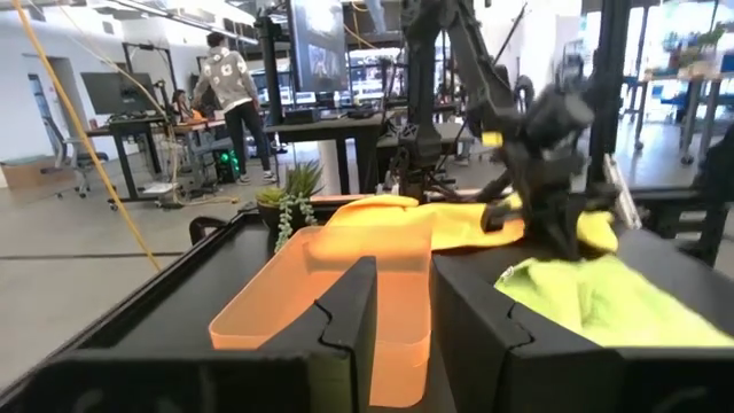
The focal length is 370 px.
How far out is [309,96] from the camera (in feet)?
4.963

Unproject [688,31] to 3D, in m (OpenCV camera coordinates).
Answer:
(3.475, -1.947, 4.016)

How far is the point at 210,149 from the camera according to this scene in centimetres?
473.2

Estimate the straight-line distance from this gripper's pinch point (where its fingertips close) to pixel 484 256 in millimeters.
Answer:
474

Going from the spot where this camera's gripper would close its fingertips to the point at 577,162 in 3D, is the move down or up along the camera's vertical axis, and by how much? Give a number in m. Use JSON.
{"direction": "up", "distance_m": 0.079}

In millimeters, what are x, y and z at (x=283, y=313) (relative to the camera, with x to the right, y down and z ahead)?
(-101, 122, 436)

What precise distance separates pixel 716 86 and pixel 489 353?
5219mm

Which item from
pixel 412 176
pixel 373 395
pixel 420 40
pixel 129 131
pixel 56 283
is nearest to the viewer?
pixel 373 395

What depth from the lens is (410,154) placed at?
735 millimetres

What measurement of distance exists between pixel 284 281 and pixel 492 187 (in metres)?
0.471

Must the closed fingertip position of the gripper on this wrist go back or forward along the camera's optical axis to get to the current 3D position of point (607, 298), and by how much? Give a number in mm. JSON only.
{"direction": "forward", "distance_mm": 301}

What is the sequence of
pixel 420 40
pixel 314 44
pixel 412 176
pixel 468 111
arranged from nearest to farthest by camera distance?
pixel 468 111
pixel 420 40
pixel 412 176
pixel 314 44

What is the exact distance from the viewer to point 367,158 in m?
1.386

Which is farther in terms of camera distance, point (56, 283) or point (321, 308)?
point (56, 283)

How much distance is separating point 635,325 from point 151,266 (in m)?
2.939

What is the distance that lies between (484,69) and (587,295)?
1.172 ft

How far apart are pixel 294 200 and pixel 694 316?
1.886ft

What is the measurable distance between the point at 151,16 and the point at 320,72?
4969 millimetres

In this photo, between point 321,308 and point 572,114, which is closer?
point 321,308

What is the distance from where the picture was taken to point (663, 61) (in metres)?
4.263

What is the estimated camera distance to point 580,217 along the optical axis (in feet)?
1.830

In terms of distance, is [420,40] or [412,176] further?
[412,176]

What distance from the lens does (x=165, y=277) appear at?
0.535m

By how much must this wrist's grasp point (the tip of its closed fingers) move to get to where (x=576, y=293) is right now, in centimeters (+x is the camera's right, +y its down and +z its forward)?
(22.5, 7.6, 31.2)

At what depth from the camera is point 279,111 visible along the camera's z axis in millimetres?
1444

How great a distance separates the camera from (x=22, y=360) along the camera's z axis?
174.6cm

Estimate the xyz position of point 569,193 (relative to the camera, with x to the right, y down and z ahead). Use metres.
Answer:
(0.278, -0.023, 0.515)
